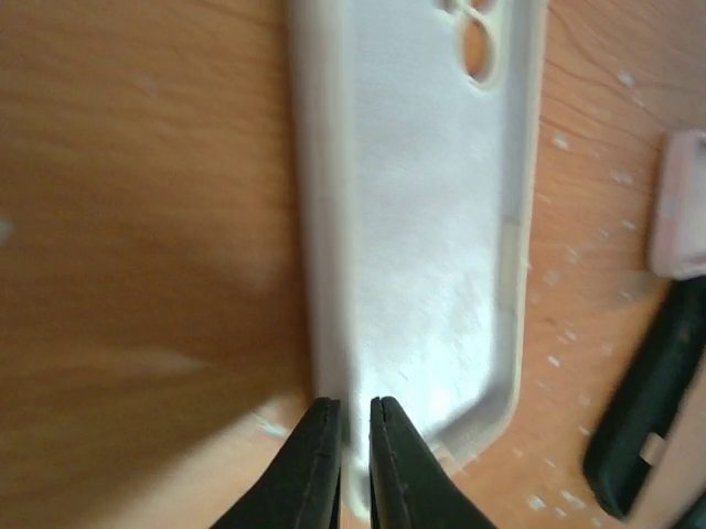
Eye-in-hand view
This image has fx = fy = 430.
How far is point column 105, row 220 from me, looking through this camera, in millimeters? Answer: 74 mm
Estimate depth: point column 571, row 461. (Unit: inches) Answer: 8.6 in
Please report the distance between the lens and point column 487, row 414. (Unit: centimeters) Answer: 15.6 cm
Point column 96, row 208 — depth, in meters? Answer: 0.073 m
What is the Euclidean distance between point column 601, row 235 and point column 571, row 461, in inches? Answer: 4.6 in
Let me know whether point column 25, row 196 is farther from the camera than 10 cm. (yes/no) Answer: no
